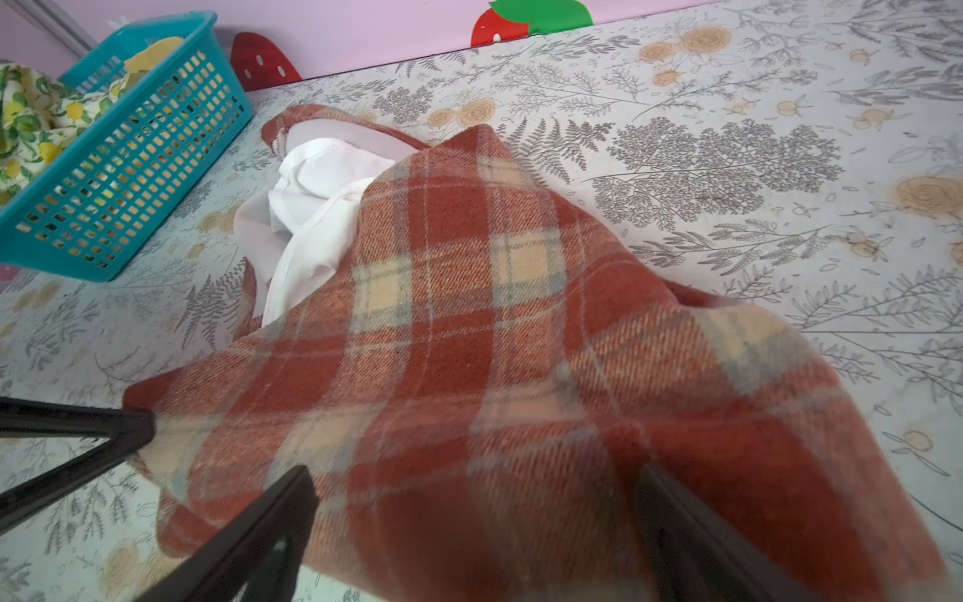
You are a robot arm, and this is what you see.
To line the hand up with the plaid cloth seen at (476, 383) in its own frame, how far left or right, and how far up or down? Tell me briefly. You'd move 0.1 inches to the right and 1.3 inches down.
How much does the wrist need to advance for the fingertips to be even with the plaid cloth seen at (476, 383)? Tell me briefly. Roughly 3.1 inches.
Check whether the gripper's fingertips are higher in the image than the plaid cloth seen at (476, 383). No.
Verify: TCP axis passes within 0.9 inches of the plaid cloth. no
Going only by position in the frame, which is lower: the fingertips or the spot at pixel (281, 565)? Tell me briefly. The spot at pixel (281, 565) is lower in the frame.
